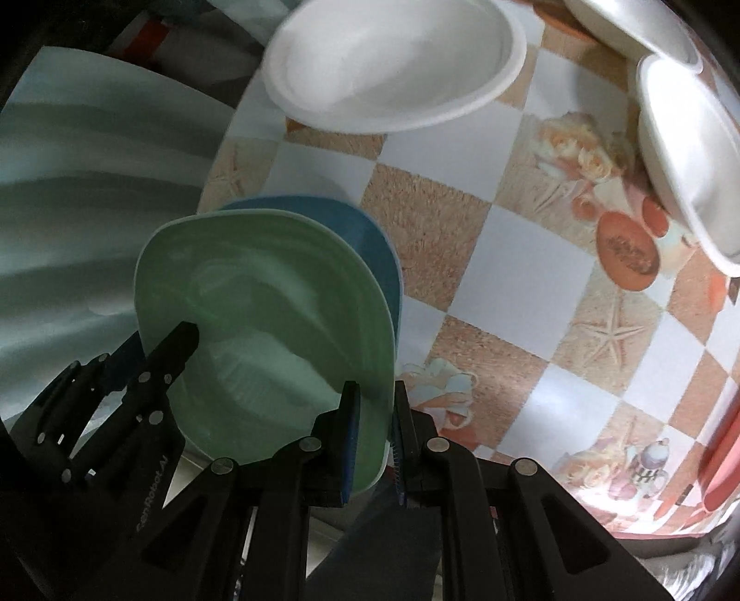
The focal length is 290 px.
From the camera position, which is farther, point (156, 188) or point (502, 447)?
point (156, 188)

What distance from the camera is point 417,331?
0.232 meters

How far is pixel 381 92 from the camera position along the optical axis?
0.628 ft

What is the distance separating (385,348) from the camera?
0.366ft

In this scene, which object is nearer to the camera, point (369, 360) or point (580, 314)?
point (369, 360)

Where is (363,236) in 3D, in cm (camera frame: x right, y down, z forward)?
(-0.6, -6.2, 22.1)

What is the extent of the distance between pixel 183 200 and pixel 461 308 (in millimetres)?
579

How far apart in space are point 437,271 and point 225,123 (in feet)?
1.765

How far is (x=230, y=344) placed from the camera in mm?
140

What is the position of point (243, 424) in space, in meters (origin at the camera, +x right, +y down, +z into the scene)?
(-0.074, 0.064, 0.146)

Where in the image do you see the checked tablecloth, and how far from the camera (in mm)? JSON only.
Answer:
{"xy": [508, 296], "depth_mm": 204}

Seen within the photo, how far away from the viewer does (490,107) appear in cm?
17.7

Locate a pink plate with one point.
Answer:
[722, 454]

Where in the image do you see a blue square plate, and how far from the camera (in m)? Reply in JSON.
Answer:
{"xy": [371, 240], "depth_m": 0.221}

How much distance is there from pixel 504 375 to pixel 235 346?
0.659 ft

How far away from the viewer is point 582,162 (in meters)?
0.161

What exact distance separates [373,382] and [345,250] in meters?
0.056

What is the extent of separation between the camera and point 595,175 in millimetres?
159

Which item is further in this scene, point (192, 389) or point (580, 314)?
point (580, 314)

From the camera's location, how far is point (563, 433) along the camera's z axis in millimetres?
203
